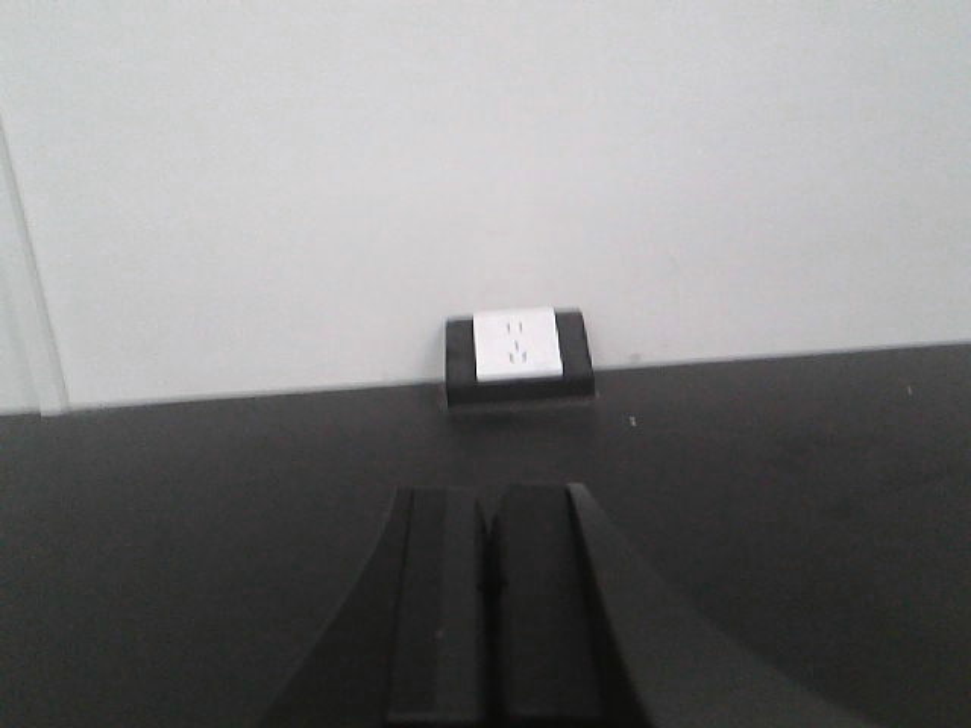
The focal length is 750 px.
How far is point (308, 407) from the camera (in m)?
0.732
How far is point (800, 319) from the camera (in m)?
0.813
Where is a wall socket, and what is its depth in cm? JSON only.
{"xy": [518, 340], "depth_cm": 74.5}
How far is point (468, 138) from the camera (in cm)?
75.6
